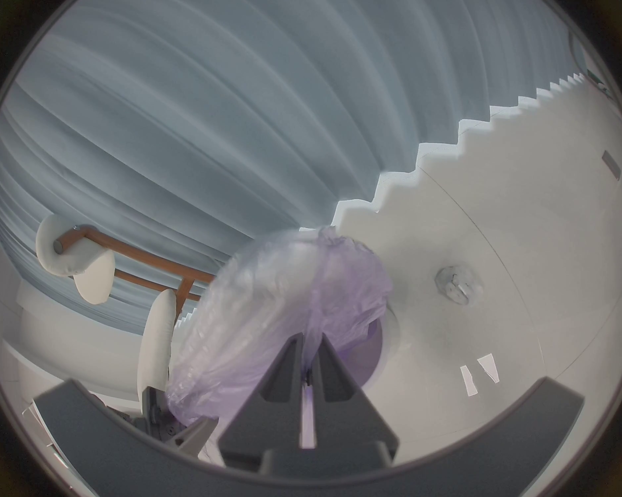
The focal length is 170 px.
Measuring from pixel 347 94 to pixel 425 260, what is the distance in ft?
1.585

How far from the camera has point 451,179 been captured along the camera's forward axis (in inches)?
16.47

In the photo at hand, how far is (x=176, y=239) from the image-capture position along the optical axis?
1.773 ft

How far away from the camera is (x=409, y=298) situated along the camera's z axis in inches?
15.70

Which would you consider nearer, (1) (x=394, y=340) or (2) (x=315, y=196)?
(1) (x=394, y=340)

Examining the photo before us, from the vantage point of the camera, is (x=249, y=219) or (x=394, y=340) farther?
(x=249, y=219)

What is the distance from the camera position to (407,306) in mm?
393

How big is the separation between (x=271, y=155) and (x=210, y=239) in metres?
0.391

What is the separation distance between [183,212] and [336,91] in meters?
0.607

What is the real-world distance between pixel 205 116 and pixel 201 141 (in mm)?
96

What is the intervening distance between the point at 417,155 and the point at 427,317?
1.580 ft

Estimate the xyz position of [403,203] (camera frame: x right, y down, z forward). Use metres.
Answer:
(0.302, -0.147, 0.507)

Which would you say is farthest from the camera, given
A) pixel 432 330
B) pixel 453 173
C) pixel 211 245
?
pixel 211 245

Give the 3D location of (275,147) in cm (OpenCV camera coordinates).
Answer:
(-10.1, -28.5, 43.3)

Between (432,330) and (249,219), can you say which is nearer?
(432,330)

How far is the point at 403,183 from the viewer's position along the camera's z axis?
1.744 feet

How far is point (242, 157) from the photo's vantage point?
1.265 ft

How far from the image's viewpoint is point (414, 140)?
410mm

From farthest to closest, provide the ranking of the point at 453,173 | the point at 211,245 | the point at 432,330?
the point at 211,245 > the point at 453,173 > the point at 432,330

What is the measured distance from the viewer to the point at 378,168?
0.530m

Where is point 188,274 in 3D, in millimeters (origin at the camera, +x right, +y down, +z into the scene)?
(-308, 66, 371)

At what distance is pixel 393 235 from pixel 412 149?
0.273 metres

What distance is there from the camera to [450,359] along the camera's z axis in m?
0.276
